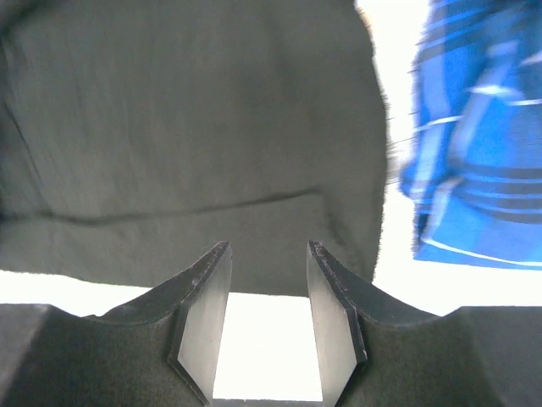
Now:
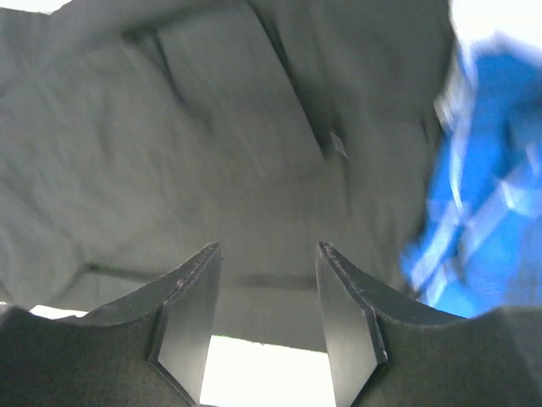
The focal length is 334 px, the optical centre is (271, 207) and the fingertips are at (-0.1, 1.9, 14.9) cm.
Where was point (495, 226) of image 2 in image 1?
[483, 114]
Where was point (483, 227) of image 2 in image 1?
[472, 118]
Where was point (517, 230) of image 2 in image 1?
[503, 116]
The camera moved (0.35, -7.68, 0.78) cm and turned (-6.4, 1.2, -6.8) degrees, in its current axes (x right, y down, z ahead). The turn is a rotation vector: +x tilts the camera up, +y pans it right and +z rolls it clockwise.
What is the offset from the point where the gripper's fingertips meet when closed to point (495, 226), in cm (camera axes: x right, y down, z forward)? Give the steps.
In image 1: (483, 114)
Lens distortion: small
With the camera's turn undone = (483, 114) rotated by (6.4, -1.2, 6.8) degrees = (492, 100)
Shift in y = 100 − 226 = -126 px
Pixels from centre = 100 − 207 = -107 px
Depth = (focal length × move down − pixels from centre × move ahead) ÷ shift = (334 × (-7.68) − (-107) × 0.78) ÷ (-126) = (-2565.12 − (-83.46)) ÷ (-126) = -2481.66 ÷ (-126) = 19.7 cm
Right of the camera ≈ 13.4 cm
Down from the camera ≈ 1.2 cm
From the fingertips = (right, down, depth) − fingertips = (13.4, 1.2, 19.7) − (-0.1, 1.9, 14.9) = (13.5, -0.7, 4.8) cm
If I closed now, would that point be between the fingertips? no
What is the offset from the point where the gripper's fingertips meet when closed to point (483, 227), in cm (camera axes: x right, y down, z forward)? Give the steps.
In image 1: (472, 118)
Lens distortion: small
With the camera's turn undone = (472, 118) rotated by (6.4, -1.2, 6.8) degrees = (480, 103)
Shift in y = 103 − 227 = -124 px
Pixels from centre = 103 − 207 = -104 px
Depth = (focal length × move down − pixels from centre × move ahead) ÷ shift = (334 × (-7.68) − (-104) × 0.78) ÷ (-124) = (-2565.12 − (-81.12)) ÷ (-124) = -2484 ÷ (-124) = 20.0 cm
Right of the camera = (x − centre x) × depth ÷ focal length = (483 − 271) × 20.0 ÷ 334 = 12.7 cm
Down from the camera = (y − centre y) × depth ÷ focal length = (227 − 207) × 20.0 ÷ 334 = 1.2 cm
From the fingertips = (right, down, depth) − fingertips = (12.7, 1.2, 20.0) − (-0.1, 1.9, 14.9) = (12.8, -0.7, 5.1) cm
If I closed now, would that point be between the fingertips? no
